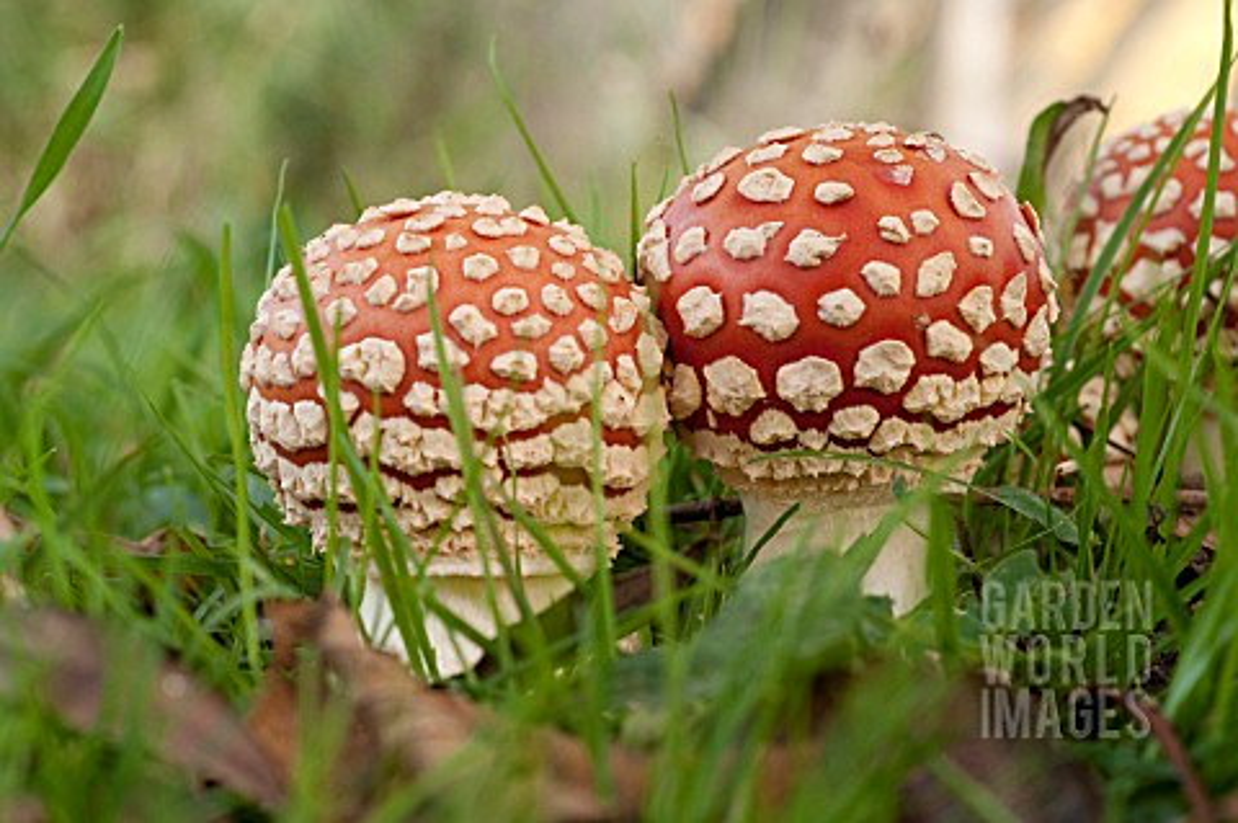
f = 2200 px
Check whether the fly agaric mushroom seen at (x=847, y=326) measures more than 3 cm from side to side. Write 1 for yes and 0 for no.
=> 1
